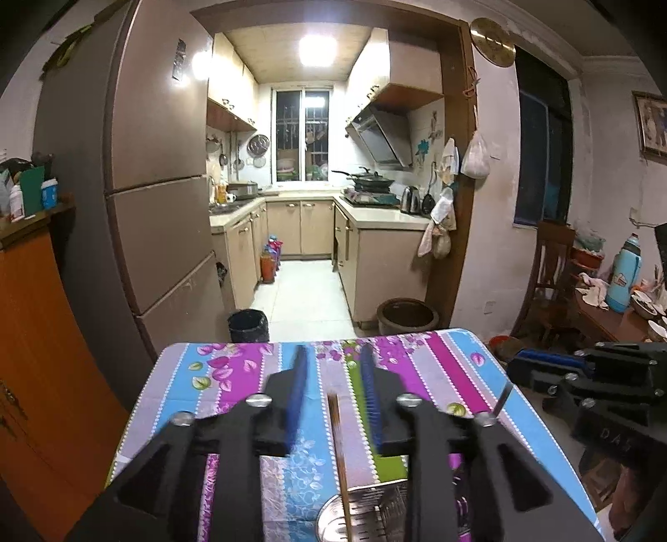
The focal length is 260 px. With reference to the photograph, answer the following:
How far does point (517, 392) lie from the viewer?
392 millimetres

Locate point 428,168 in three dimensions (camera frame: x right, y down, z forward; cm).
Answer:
(68.2, -81.4, 159.8)

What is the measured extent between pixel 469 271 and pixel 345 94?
8.841ft

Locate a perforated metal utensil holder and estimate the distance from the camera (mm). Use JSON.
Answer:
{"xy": [375, 496], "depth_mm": 186}

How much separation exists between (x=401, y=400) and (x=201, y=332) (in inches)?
41.40

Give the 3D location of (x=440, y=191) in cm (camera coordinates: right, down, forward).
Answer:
(68.3, -58.0, 144.3)

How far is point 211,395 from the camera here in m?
0.406

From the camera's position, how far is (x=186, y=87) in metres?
0.607

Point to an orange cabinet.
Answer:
[42, 334]

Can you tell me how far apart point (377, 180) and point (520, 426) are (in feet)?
6.418

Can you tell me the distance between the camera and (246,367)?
19.02 inches

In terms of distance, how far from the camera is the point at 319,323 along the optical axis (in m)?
1.928

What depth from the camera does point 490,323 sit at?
5.152 ft

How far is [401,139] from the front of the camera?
1811mm

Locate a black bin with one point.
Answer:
(248, 325)

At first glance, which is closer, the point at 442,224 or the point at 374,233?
the point at 442,224

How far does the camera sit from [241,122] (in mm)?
2142

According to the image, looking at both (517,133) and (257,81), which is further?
(257,81)

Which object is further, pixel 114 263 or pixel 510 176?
pixel 510 176

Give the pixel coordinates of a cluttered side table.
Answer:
(605, 321)

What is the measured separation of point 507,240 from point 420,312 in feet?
2.409

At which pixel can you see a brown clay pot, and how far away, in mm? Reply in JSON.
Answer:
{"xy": [407, 317], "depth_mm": 1633}

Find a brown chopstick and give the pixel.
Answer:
(337, 438)
